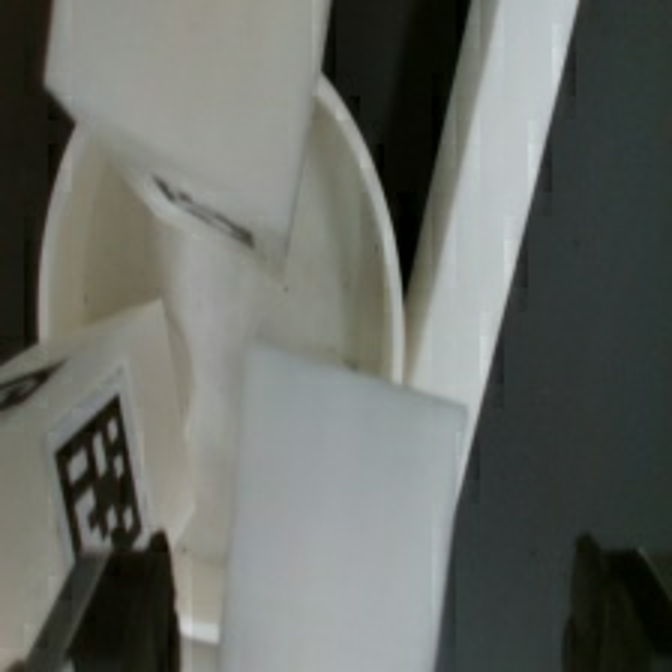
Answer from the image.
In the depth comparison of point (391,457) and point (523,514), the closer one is point (391,457).
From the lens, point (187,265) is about 15.5 centimetres away.
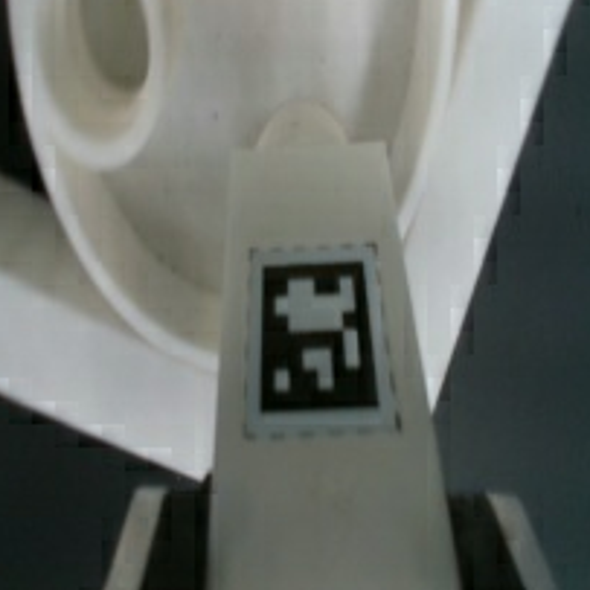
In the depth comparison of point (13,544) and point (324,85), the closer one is point (324,85).
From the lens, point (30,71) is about 10.5 centimetres away.
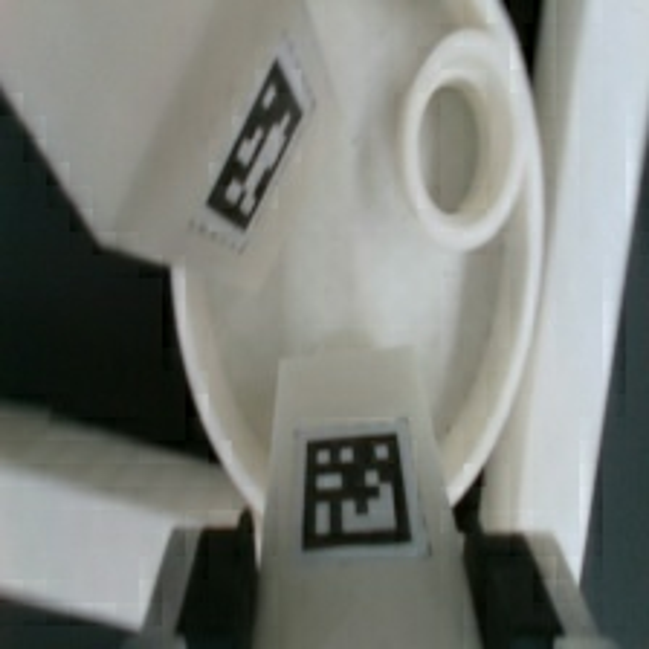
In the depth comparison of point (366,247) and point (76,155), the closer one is point (76,155).
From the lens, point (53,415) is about 15.9 centimetres away.
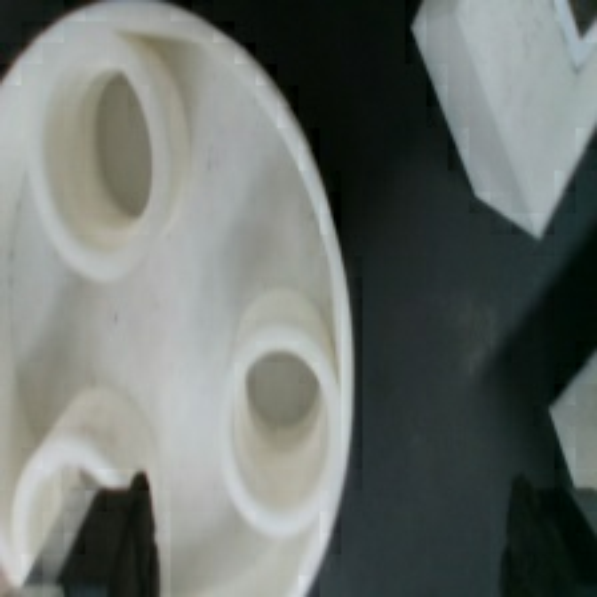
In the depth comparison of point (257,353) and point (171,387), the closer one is point (257,353).
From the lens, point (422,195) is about 13.0 centimetres away.
